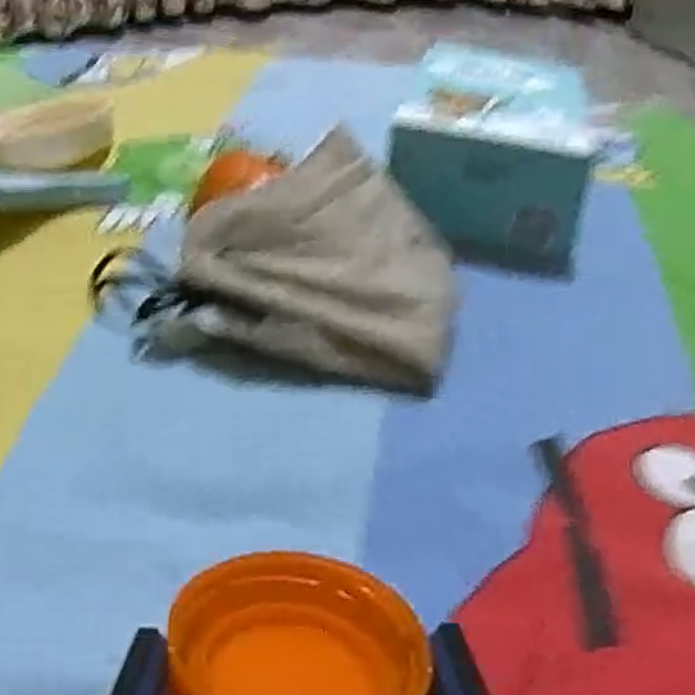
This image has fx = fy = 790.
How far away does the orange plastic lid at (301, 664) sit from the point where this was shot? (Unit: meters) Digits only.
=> 0.117
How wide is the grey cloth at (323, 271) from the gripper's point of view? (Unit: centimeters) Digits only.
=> 8.2
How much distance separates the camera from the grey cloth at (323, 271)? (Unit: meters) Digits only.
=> 0.223
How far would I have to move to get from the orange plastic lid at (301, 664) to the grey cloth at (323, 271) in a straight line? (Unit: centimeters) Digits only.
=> 13.5
